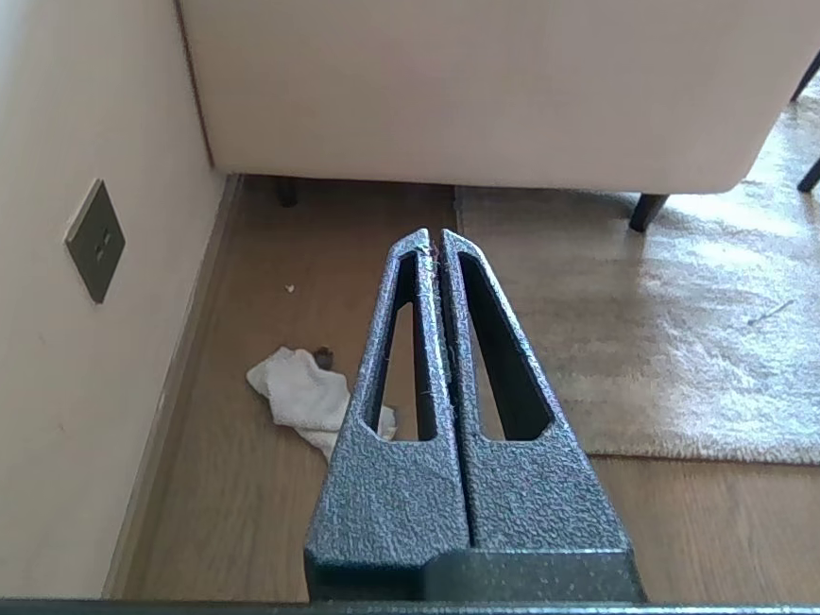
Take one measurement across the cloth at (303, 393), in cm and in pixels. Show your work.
Physical size ~ 9.6 cm
Endpoints: (281, 425), (321, 369)
Size in the image = sqrt((321 - 281)**2 + (425 - 369)**2) = 69 px
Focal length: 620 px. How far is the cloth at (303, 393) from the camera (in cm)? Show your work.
Depth = focal length * physical size / size in the image = 620 * 9.6 / 69 = 86.3 cm
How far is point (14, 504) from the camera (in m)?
0.46
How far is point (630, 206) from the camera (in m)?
1.17
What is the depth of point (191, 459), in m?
0.82
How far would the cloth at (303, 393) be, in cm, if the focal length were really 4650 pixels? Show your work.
Depth = focal length * physical size / size in the image = 4650 * 9.6 / 69 = 647.0 cm
